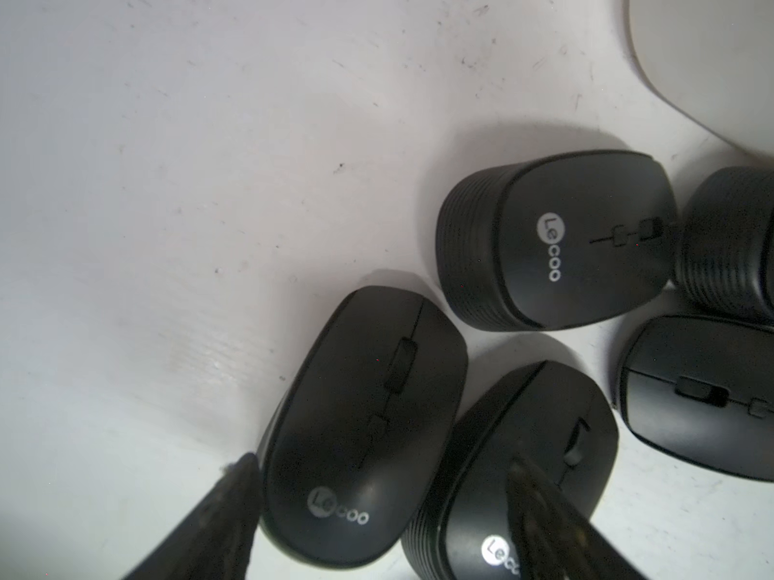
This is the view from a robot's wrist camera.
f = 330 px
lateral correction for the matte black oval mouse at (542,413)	Right by 5.9 cm.
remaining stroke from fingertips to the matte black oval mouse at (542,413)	2.4 cm.
